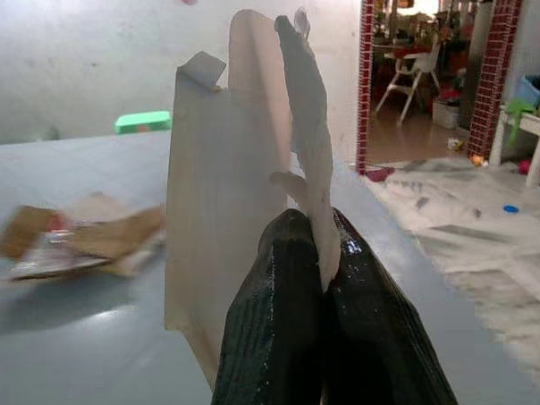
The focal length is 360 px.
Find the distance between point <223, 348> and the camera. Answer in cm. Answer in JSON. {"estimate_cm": 6.4}
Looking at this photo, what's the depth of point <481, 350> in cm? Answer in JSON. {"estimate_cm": 24.6}
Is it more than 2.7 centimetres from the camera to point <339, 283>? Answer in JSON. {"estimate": true}
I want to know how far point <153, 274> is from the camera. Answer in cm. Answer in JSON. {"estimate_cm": 34.6}
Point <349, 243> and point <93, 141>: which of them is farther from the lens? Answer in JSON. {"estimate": "point <93, 141>"}
